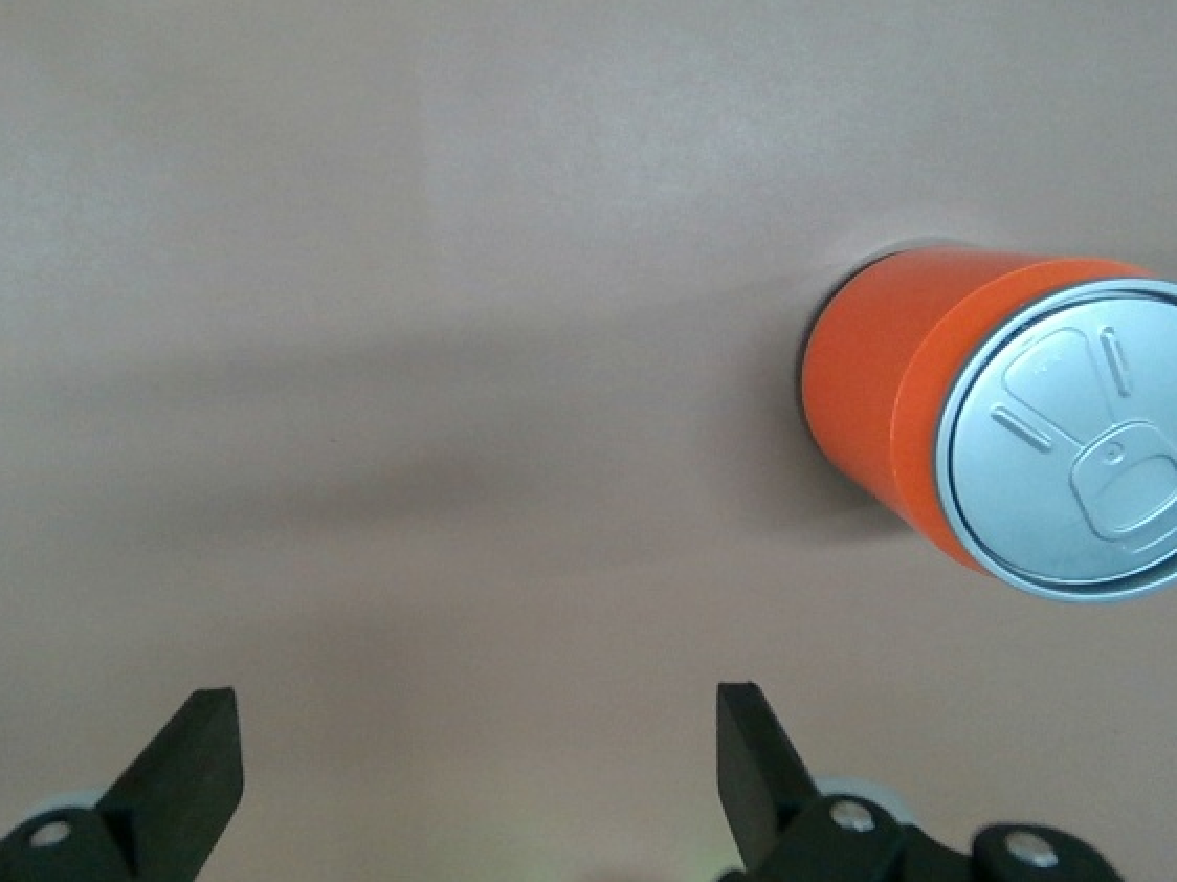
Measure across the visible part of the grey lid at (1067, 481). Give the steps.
True size ≈ 15.9 cm
Edges: (1067, 290), (1067, 598)
Size in pixels = 598 − 290 = 308 px
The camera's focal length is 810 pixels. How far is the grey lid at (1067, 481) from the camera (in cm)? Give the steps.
Distance from the camera = focal length × true size ÷ size in pixels = 810 × 15.9 ÷ 308 = 41.8 cm
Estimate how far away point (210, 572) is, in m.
0.649
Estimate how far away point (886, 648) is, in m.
0.640
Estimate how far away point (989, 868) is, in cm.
9.9
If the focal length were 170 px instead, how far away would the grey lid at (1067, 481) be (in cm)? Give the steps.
Distance from the camera = focal length × true size ÷ size in pixels = 170 × 15.9 ÷ 308 = 8.8 cm
